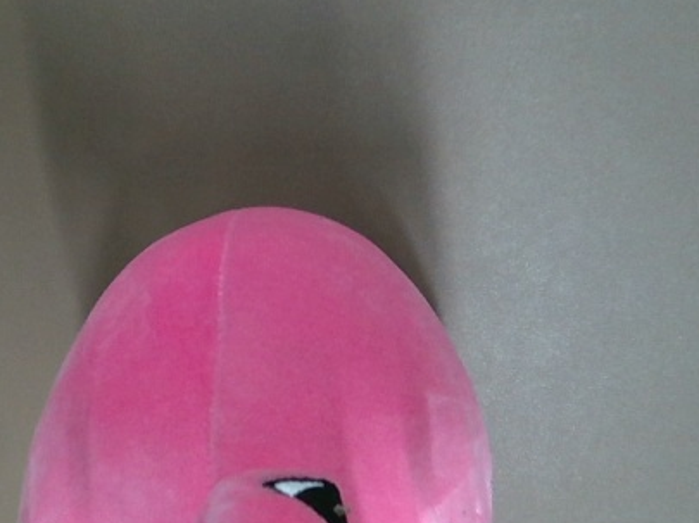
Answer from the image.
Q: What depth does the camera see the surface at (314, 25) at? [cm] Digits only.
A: 26.2
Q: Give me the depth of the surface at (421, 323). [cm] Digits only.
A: 21.3
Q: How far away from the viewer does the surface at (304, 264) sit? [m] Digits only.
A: 0.198
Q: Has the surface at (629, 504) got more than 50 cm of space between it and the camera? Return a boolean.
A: False
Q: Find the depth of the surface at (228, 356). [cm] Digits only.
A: 17.0
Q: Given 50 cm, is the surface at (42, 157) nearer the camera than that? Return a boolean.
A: True
